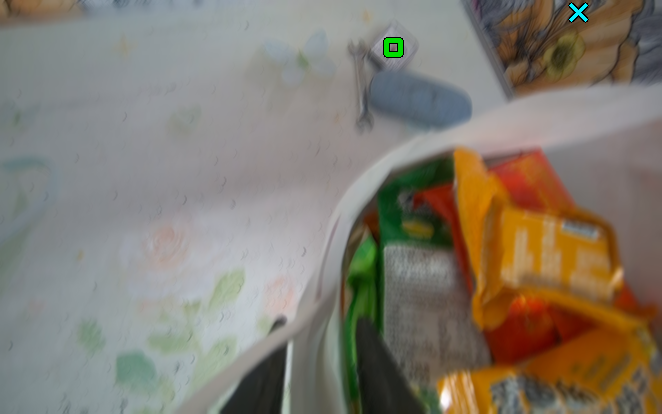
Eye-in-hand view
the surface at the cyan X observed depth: 36.5 centimetres
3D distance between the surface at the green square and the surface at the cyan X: 29.6 centimetres
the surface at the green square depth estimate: 36.4 centimetres
